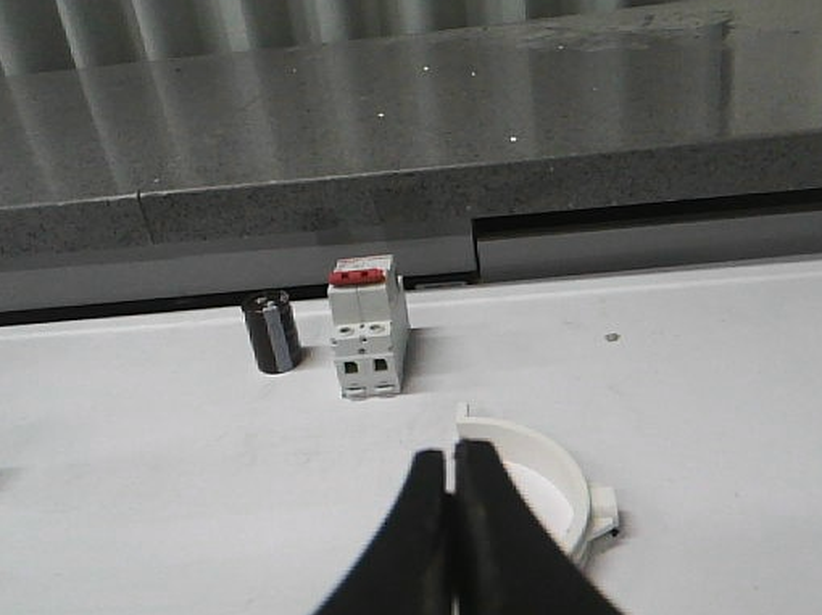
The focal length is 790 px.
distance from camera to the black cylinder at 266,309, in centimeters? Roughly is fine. 49 cm
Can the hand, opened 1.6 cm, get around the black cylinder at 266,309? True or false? false
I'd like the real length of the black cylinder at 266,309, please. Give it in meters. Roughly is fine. 0.05 m
